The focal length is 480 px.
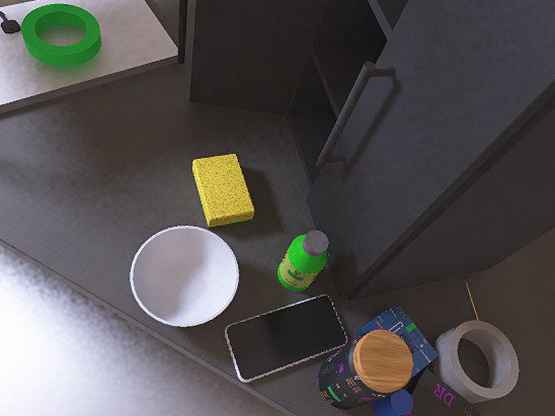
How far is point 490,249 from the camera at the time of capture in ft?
2.057

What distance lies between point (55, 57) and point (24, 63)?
0.050 m

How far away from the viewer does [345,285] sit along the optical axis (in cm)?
63.9

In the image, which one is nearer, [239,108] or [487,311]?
[487,311]

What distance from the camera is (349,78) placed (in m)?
0.652

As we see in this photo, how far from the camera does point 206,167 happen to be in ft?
2.274

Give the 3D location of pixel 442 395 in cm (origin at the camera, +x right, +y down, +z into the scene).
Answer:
(21.1, 24.0, 60.7)

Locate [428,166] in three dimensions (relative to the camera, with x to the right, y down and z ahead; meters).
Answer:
(0.137, -0.038, 0.429)

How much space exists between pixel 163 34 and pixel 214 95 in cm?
15.9

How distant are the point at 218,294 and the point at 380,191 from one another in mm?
253

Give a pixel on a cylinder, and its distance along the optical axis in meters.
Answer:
[394,405], 0.559 meters

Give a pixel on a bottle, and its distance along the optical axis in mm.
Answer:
(304,260), 589 mm

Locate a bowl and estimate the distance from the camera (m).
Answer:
[184,275], 0.636 m

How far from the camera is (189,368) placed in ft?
3.806

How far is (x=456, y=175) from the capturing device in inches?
15.58

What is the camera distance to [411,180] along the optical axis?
1.504 feet

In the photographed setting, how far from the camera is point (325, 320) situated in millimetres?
642

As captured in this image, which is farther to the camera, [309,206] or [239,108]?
[239,108]

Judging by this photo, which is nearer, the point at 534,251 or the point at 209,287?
the point at 209,287

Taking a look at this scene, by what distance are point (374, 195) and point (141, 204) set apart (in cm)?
33.5
